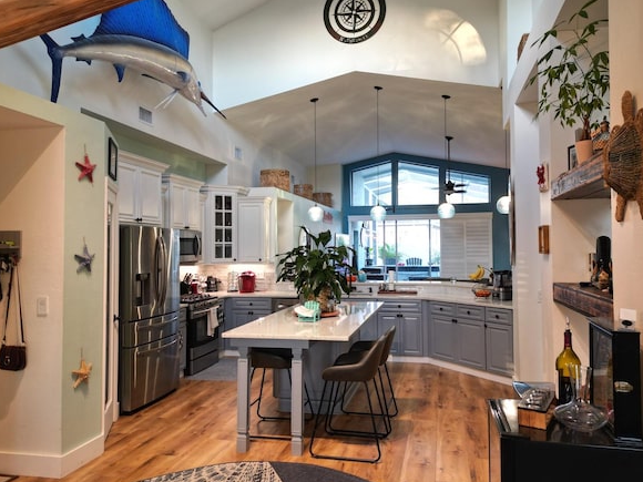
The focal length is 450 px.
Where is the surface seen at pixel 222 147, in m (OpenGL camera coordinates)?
(-1.50, 1.41, -6.86)

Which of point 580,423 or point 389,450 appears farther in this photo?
point 389,450

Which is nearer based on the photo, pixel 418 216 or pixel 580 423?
pixel 580 423

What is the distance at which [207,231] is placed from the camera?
6.68 m

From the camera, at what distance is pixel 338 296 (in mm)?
3920

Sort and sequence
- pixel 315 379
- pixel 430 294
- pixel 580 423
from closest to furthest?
pixel 580 423, pixel 315 379, pixel 430 294

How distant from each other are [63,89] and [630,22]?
167 inches

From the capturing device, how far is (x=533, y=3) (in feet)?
14.5

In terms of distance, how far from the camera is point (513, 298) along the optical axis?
4.59 metres

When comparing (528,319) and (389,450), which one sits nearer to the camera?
(389,450)

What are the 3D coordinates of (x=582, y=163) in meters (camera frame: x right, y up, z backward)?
(1.17, 0.35, -1.99)

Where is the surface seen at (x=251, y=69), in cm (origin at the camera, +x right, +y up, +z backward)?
(-101, 248, -651)

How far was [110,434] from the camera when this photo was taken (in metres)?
3.66

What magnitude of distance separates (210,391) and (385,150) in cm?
774

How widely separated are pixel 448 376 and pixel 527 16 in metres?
4.04

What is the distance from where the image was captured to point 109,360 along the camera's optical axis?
150 inches

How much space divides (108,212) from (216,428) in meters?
1.98

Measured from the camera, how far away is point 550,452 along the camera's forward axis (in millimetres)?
1444

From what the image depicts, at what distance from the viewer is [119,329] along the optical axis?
13.6 ft

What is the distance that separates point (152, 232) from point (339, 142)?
598 cm

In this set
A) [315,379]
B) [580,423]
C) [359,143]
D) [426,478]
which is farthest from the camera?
[359,143]

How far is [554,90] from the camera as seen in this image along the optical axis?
2904 mm

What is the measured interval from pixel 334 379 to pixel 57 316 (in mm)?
1903
